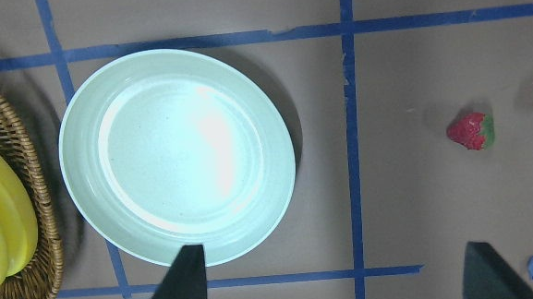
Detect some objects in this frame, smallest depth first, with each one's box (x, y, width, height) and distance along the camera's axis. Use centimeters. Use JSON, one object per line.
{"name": "red strawberry", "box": [446, 113, 49, 37], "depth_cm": 34.6}
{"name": "yellow banana", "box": [0, 158, 38, 118], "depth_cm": 36.5}
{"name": "light green plate", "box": [59, 50, 237, 216], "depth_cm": 37.7}

